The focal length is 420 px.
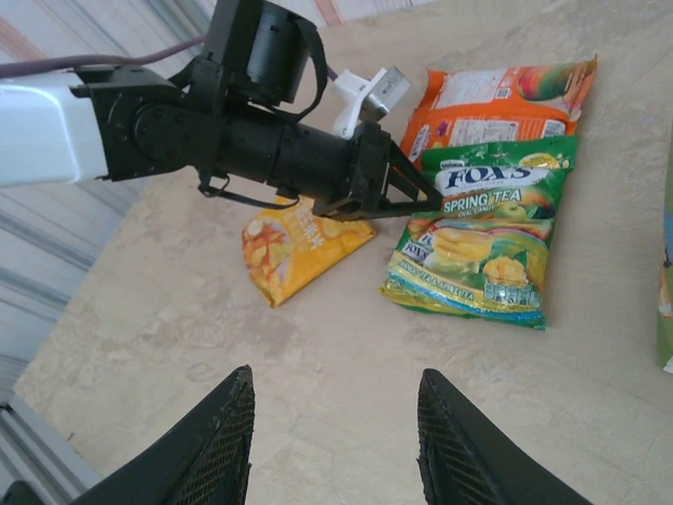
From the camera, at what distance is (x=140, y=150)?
0.256 meters

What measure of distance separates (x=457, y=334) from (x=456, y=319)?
0.041ft

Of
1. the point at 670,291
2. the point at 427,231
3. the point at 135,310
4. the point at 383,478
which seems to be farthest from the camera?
the point at 135,310

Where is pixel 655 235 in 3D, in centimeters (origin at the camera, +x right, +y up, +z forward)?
(23.2, 1.1, 29.6)

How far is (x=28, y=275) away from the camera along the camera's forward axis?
25.67 inches

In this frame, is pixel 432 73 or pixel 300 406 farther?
pixel 432 73

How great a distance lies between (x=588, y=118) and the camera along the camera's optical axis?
368 millimetres

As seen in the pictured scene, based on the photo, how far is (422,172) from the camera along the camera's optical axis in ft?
1.343

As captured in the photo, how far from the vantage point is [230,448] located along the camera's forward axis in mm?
79

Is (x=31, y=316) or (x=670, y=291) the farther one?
(x=31, y=316)

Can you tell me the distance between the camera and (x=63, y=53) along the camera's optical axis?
0.646 meters

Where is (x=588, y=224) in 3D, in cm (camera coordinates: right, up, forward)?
(19.9, 2.0, 32.2)

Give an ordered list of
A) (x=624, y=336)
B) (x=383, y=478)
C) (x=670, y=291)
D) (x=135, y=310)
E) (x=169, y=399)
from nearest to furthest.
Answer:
1. (x=670, y=291)
2. (x=624, y=336)
3. (x=383, y=478)
4. (x=169, y=399)
5. (x=135, y=310)

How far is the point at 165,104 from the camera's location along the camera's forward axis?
253 mm

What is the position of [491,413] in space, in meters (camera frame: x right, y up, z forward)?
(0.111, -0.115, 0.289)

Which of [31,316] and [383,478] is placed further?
[31,316]

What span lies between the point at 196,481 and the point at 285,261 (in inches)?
14.56

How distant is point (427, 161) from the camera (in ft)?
1.338

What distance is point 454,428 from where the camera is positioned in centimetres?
7.1

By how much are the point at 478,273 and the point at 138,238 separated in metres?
0.524

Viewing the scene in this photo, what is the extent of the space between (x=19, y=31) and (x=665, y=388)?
2.785 feet

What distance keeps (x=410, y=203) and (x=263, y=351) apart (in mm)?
204

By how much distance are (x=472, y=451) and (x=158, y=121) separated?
0.255 metres
